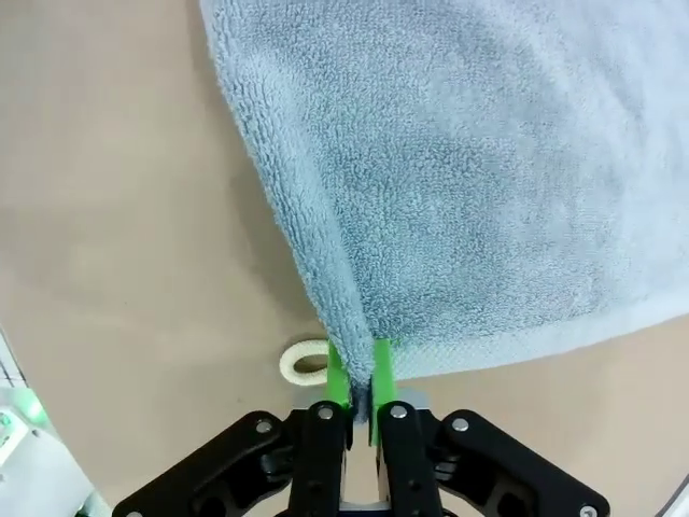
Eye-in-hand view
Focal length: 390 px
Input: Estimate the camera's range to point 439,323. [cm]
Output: The z-distance from the camera to point 439,323 is 14.6 centimeters.
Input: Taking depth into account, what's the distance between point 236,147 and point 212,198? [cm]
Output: In the real scene, point 236,147 and point 212,198 are separated by 2.0 centimeters, point to point.
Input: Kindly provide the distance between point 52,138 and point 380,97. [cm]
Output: Going straight from point 52,138 to point 380,97 covers 12.4 centimeters.
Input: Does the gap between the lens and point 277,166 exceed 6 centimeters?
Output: Yep
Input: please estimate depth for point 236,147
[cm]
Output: The distance from the camera to point 236,147 comes out to 12.5 centimeters.
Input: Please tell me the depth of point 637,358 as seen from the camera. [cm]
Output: Looking through the camera, point 637,358 is about 18.5 centimeters away.
